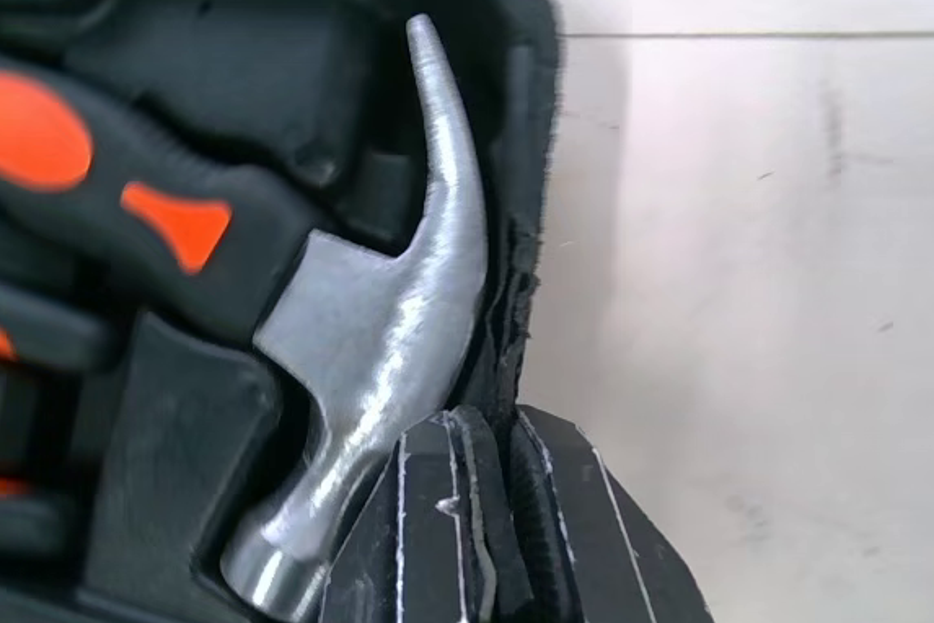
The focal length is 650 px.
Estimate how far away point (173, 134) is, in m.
0.12
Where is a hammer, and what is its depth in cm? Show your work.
Location: (375, 349)
Opposite edges: (287, 287), (458, 371)
Apparent size = sqrt((458 - 287)^2 + (371 - 287)^2) = 191 px
Actual size: about 3.3 cm
Depth = focal length * actual size / apparent size = 650 * 3.3 / 191 = 11.2 cm
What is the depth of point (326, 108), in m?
0.11
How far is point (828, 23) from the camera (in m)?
0.13
